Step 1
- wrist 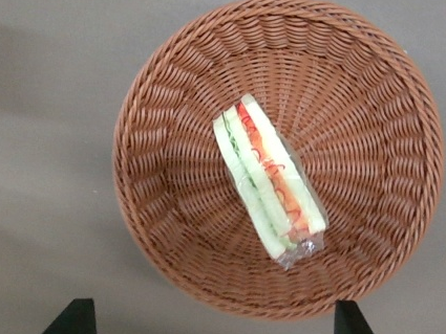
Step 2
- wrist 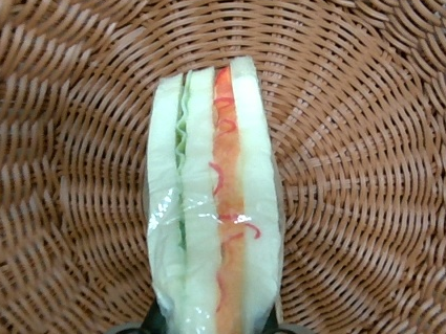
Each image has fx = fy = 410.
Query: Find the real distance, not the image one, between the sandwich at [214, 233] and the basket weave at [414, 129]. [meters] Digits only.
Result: 0.139
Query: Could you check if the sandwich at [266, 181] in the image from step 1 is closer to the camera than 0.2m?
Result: no
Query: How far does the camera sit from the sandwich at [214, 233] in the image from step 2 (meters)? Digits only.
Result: 0.134
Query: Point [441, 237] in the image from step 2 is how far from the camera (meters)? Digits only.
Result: 0.219
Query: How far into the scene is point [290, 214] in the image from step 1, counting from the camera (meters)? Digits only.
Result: 0.297
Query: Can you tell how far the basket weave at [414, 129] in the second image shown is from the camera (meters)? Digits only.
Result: 0.214
